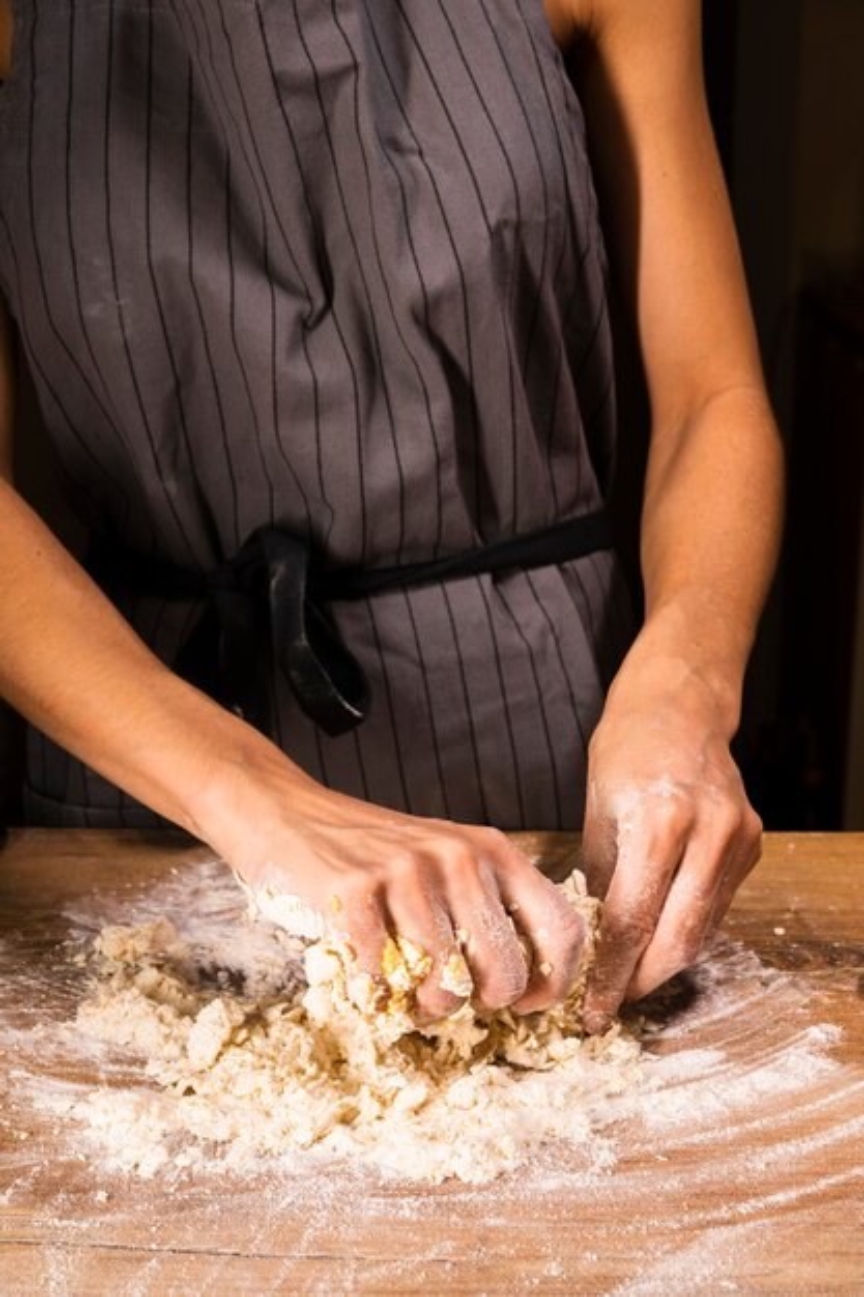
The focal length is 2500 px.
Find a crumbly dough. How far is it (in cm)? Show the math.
Pixel: (338, 1061)
Edge pixels: (77, 1024), (632, 1082)
Size in pixels = √((632 − 77)² + (1082 − 1024)²) = 558 px
Real size ≈ 25.0 cm
Depth = focal length × real size ÷ size in pixels = 2500 × 25.0 ÷ 558 = 112.0 cm
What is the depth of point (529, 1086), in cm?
113.5
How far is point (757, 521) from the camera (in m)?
1.360
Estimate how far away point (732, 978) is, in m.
1.221
